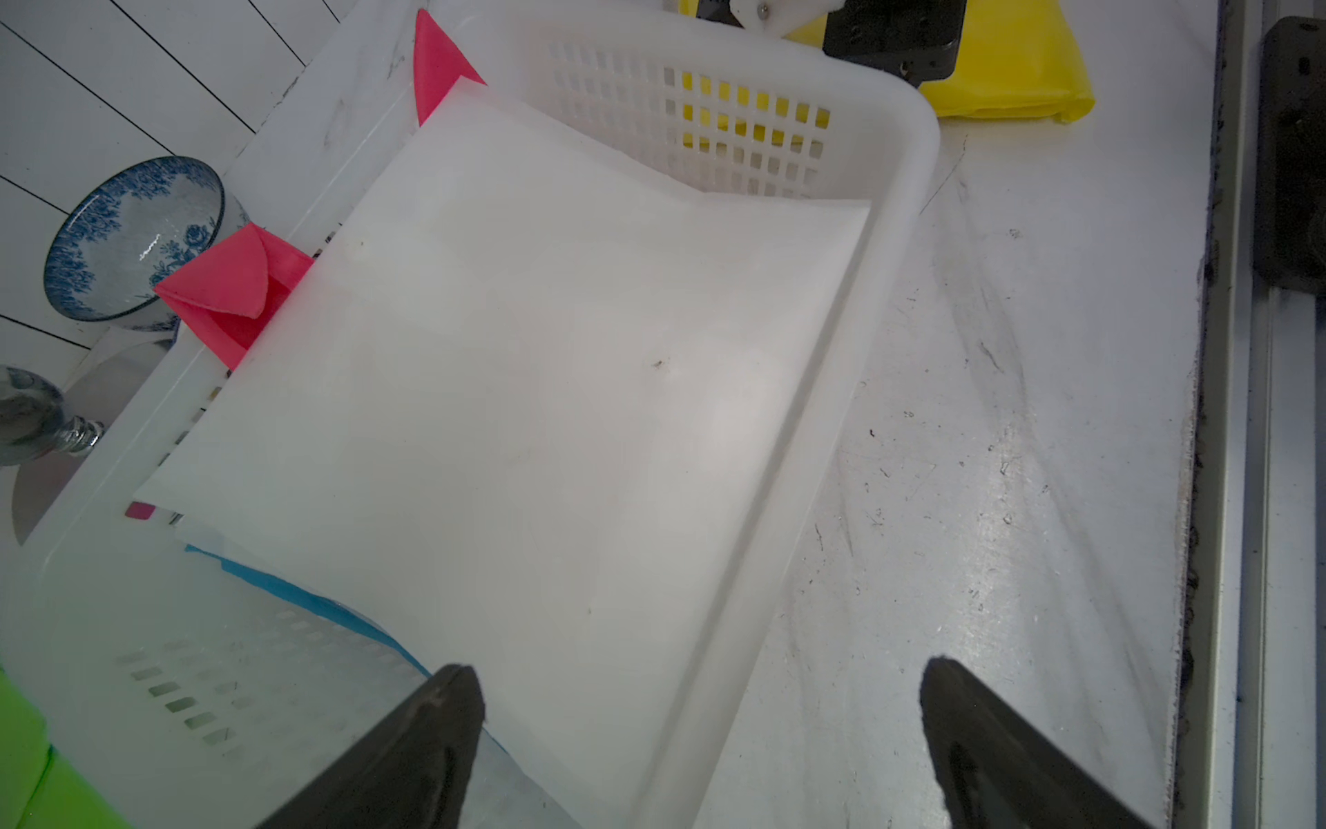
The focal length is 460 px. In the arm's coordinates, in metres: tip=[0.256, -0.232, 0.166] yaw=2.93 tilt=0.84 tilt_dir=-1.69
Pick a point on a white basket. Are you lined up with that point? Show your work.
White basket: at (200, 692)
Where the gripper would land if lowered straight down: (698, 650)
Offset right in the picture ≈ -0.185 m
Offset up in the picture ≈ -0.015 m
Picture right, in the arm's axes = (cos(yaw), sin(yaw)) = (cos(2.93), sin(2.93)) = (-0.978, 0.210)
Picture up, in the arm's axes = (-sin(yaw), cos(yaw)) = (-0.210, -0.978)
Move = offset right · picture right + offset up · picture up = -0.185 · (-0.978, 0.210) + (-0.015) · (-0.210, -0.978) = (0.184, -0.024) m
Target = tip + move = (0.256, -0.232) + (0.184, -0.024) = (0.440, -0.256) m
Distance to move = √(0.184² + (-0.024)²) = 0.186 m
Lined up (within 0.02 m)? 0.186 ≥ 0.02, so no
